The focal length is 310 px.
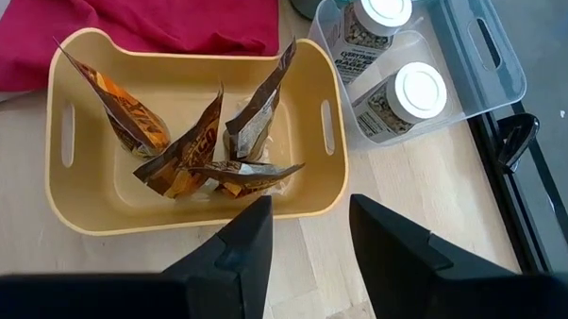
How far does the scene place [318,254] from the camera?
30.5 cm

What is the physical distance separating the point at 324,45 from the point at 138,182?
0.202m

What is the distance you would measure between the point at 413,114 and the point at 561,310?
21.2 centimetres

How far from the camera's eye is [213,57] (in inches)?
10.27

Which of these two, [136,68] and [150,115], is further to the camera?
[136,68]

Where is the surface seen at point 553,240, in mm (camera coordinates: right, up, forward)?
(335, -100, 383)

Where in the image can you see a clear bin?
(492,46)

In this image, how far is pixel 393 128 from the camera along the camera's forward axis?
26.1 centimetres

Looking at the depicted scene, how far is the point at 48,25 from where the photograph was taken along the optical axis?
0.258 meters

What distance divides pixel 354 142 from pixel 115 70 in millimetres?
212

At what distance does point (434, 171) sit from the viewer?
360 millimetres

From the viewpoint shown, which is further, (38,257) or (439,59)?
(439,59)

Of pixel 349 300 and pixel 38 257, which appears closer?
pixel 38 257

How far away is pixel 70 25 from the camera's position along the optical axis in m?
0.249

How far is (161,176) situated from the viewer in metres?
0.175

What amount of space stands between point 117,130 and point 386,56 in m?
0.306

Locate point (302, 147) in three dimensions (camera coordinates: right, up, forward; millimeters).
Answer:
(18, 12, 306)

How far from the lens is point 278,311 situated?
28.4 cm
